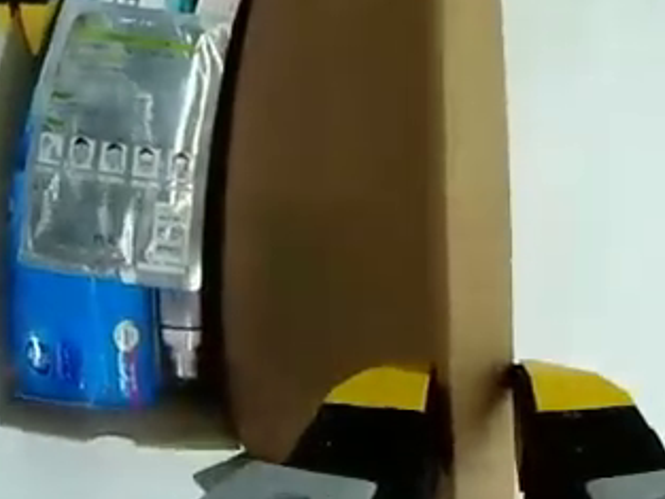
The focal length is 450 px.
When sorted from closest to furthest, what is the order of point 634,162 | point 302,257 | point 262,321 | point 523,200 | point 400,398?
point 400,398 < point 302,257 < point 262,321 < point 523,200 < point 634,162

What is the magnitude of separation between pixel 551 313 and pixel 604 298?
8.7cm

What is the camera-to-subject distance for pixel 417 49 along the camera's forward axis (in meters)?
0.14

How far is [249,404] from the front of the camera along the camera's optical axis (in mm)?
227

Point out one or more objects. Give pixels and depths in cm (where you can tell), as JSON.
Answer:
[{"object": "raised lid", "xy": [366, 156], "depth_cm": 16.0}, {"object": "blue pack", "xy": [69, 323]}, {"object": "pouch", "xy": [132, 145], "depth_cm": 23.7}, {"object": "table", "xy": [600, 134], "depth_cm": 43.5}, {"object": "box", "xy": [18, 283]}]

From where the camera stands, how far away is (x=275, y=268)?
0.20 metres

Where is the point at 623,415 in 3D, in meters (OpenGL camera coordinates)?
(0.054, -0.036, -0.071)

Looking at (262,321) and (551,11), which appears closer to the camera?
(262,321)

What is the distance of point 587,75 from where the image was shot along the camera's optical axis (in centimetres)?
43.2

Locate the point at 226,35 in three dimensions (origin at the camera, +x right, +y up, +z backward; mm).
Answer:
(-72, 125, -249)

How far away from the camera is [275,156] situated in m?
0.21

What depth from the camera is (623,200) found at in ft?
1.47

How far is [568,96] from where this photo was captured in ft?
1.37

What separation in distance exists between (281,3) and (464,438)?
218mm

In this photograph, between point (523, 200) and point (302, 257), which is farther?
point (523, 200)

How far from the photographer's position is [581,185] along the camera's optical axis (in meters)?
0.42

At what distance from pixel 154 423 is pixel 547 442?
23.0cm

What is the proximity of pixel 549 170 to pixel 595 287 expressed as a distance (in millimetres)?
145
